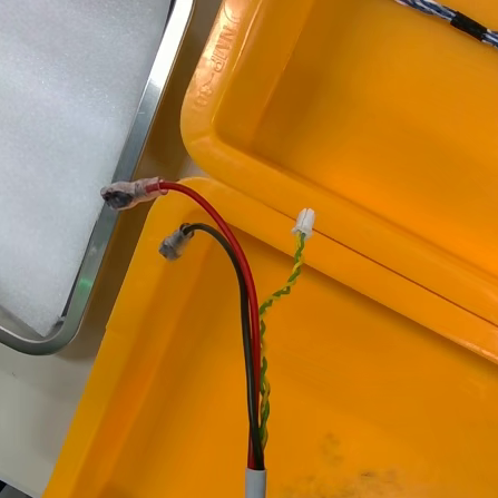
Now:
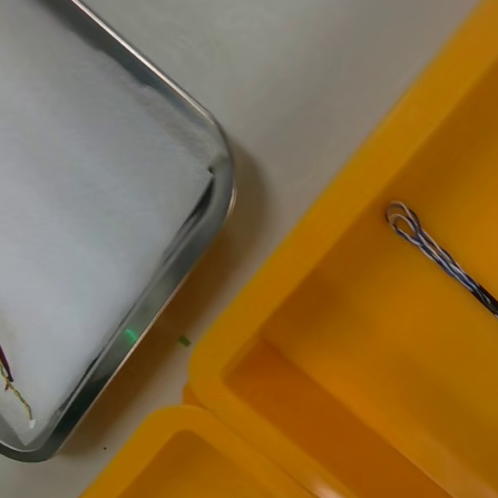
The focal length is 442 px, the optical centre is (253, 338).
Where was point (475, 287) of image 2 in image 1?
[453, 15]
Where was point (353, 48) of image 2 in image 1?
out of view
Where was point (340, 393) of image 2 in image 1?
[348, 188]
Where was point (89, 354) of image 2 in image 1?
[90, 222]
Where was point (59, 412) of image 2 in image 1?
[71, 294]
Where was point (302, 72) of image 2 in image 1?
out of view
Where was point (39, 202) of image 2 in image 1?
[16, 76]
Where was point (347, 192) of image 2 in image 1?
out of view
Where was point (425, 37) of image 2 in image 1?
out of view
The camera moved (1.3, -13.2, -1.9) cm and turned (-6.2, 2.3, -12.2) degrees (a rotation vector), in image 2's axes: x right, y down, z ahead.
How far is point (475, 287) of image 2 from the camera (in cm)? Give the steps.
Match in image 1: (453, 15)
Lens distortion: too large to triangulate
Depth by eye ≈ 22.1 cm
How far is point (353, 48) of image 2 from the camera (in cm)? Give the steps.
Match in image 1: out of view, so can't triangulate
Depth by eye ≈ 20.3 cm
